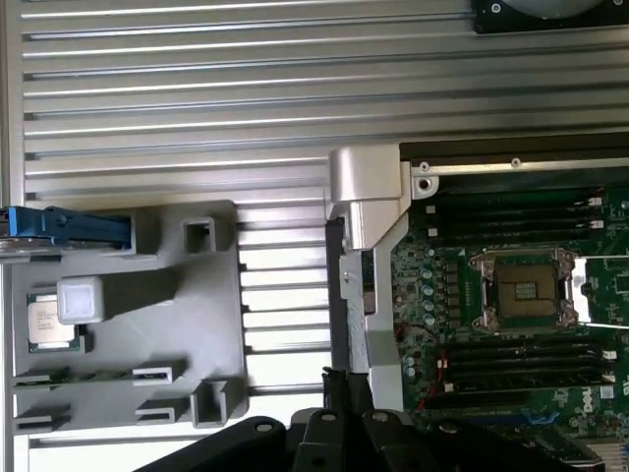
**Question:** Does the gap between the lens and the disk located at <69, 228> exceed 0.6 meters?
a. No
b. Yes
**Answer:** a. No

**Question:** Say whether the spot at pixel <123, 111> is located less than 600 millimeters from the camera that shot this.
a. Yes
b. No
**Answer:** a. Yes

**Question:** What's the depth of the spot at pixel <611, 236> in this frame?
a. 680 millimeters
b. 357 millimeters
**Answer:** b. 357 millimeters

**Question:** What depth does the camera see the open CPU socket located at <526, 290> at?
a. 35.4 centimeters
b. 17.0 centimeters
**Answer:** a. 35.4 centimeters

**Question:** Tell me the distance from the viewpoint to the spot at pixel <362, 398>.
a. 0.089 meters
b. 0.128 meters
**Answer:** b. 0.128 meters

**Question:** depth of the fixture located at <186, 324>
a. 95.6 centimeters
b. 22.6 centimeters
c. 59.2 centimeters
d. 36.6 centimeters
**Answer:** d. 36.6 centimeters

